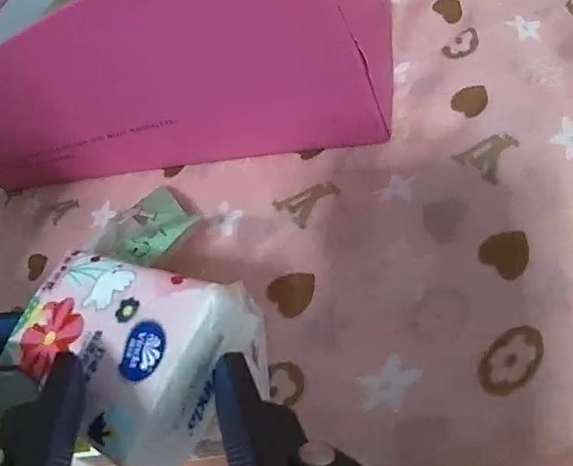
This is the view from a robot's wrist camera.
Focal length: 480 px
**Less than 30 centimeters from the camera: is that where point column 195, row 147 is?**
Yes

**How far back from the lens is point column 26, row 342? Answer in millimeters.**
Point column 26, row 342 sits about 124 millimeters away.

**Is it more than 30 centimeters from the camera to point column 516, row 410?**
No

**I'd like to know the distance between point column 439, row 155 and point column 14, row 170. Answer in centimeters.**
Close to 26.5 centimeters.

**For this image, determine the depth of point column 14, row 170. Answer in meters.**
I'd estimate 0.283 meters.

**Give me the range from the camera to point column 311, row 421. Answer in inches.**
Roughly 5.6 inches.

